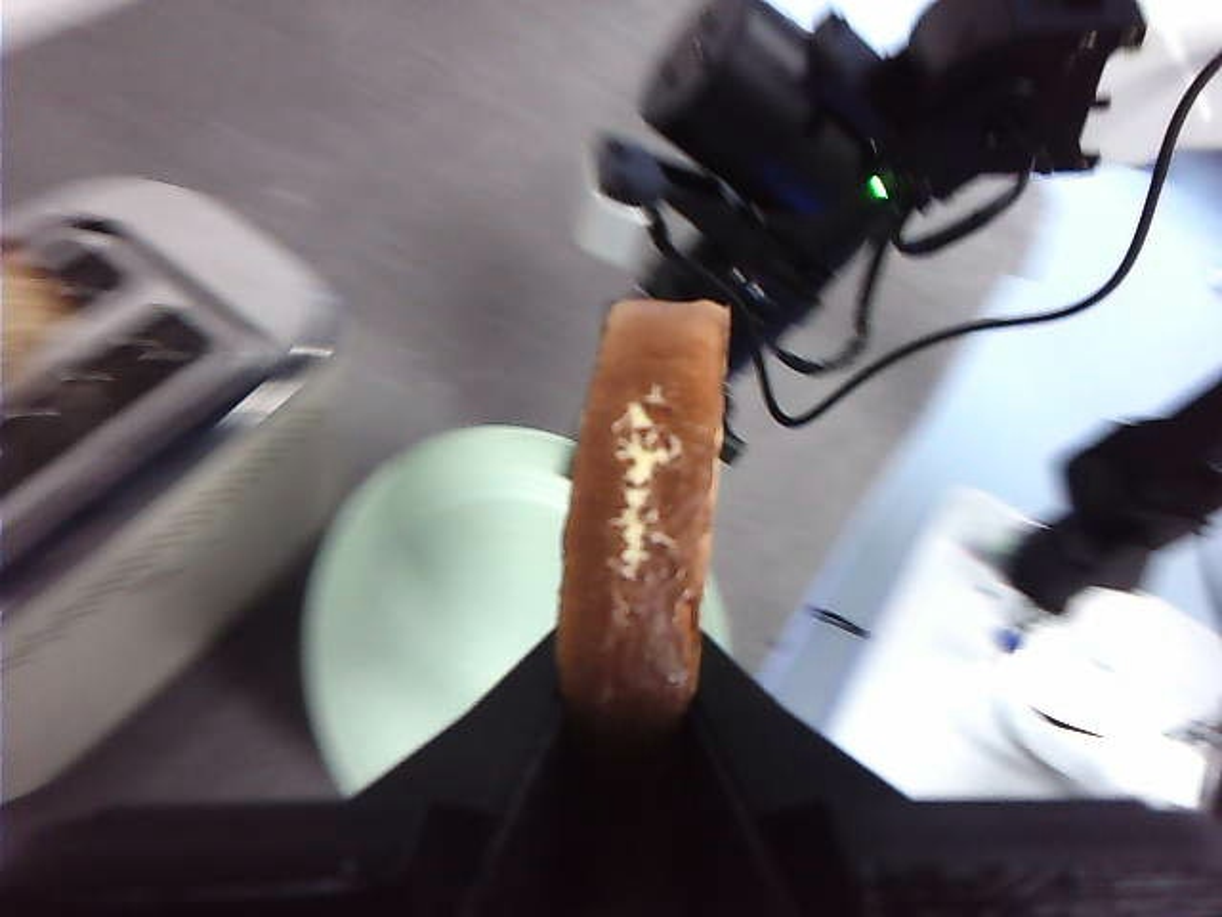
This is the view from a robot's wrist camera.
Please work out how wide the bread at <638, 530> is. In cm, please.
1.5 cm
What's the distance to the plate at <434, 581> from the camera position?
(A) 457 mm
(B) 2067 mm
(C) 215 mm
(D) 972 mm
A
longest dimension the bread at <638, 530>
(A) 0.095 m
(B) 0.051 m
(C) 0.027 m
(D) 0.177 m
B
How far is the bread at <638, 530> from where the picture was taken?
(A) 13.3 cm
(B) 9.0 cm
B
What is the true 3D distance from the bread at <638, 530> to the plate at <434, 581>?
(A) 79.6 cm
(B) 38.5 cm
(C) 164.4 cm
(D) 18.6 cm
B
